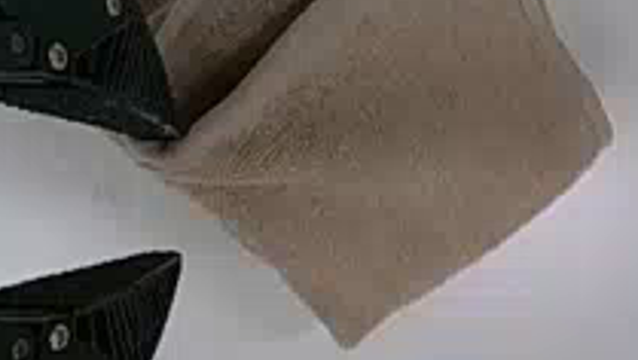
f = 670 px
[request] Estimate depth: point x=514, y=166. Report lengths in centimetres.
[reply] Roughly 32.4 cm.
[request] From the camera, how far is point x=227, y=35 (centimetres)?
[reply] It's roughly 27.5 cm from the lens.
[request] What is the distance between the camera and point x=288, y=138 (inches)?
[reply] Estimated at 11.0 in.
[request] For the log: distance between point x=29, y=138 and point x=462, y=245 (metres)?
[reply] Roughly 0.206 m in a straight line.
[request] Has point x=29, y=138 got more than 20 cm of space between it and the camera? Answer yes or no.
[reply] yes
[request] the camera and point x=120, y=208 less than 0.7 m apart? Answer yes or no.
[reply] yes
